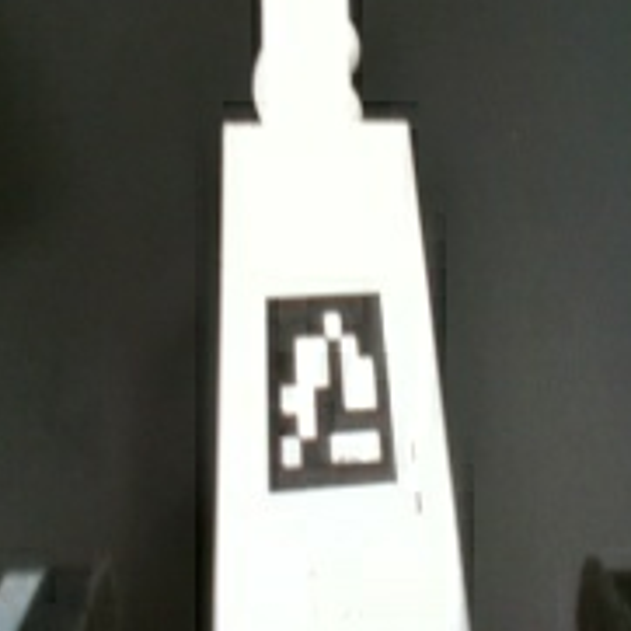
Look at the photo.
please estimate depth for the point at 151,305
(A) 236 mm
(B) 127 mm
B

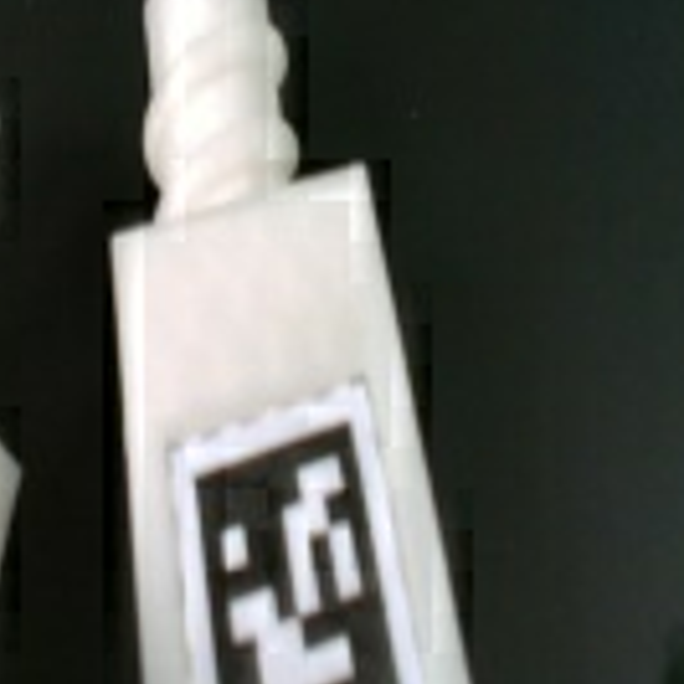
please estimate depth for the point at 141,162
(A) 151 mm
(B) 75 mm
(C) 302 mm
A

